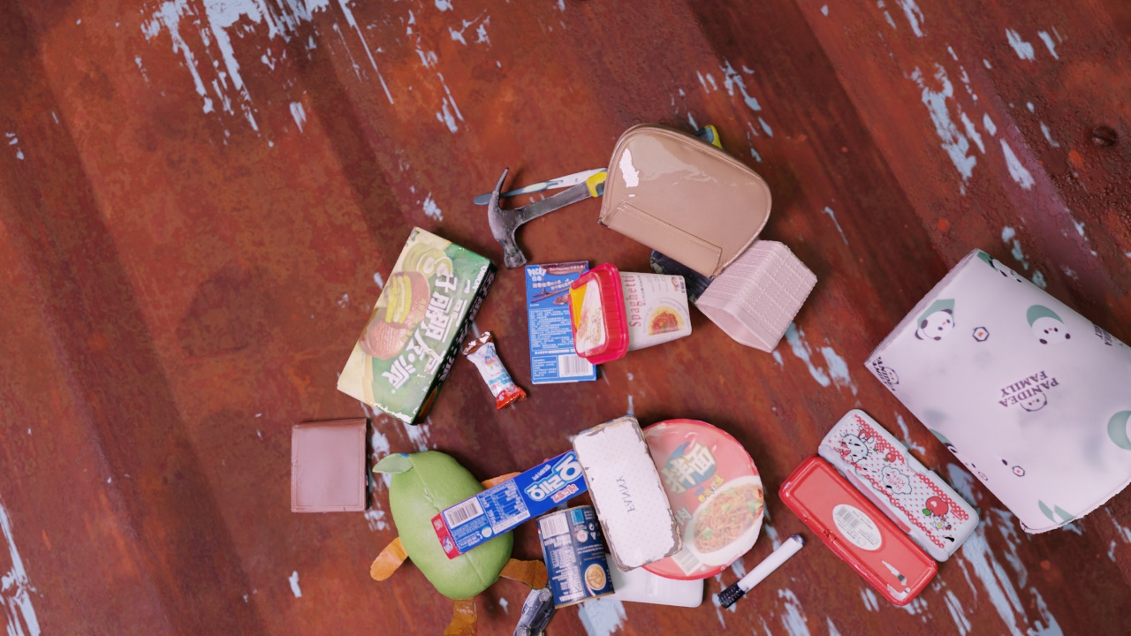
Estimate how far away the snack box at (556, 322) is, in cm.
106.4
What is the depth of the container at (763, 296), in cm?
100.3
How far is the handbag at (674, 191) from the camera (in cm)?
100.0
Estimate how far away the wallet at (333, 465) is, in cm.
107.2
